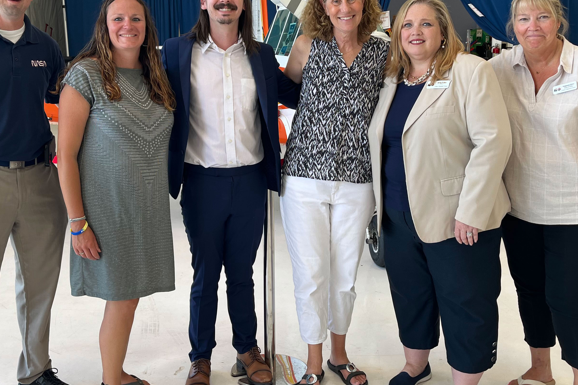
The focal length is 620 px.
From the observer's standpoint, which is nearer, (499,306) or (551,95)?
(551,95)

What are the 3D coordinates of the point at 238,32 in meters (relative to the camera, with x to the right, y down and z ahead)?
(-0.18, -0.56, 2.13)

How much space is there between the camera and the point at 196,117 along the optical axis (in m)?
2.12

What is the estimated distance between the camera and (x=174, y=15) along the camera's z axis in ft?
39.8

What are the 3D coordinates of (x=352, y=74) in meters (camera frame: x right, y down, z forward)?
(0.21, -0.40, 2.08)

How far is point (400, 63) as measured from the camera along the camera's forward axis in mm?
2030

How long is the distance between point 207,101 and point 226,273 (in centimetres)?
65

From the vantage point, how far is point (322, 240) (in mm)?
2195

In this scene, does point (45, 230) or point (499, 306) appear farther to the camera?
point (499, 306)

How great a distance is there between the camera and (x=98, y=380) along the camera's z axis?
2407 mm

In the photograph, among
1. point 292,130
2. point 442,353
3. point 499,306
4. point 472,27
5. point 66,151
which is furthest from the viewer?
point 472,27

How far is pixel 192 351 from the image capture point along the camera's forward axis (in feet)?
7.80

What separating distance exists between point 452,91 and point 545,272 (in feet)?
2.31

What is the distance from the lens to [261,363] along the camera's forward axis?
7.90 feet

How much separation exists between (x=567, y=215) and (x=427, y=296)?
1.75ft

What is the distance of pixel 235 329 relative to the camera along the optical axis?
241 centimetres

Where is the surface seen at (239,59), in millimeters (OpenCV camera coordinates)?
(-173, -463, 2124)

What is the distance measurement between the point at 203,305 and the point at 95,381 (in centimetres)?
55

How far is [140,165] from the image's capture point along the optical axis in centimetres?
193

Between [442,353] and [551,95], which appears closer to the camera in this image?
[551,95]

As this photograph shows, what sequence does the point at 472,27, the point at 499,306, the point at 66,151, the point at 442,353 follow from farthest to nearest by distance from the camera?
the point at 472,27
the point at 499,306
the point at 442,353
the point at 66,151

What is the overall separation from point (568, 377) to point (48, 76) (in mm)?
2223

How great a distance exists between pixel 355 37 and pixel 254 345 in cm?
123
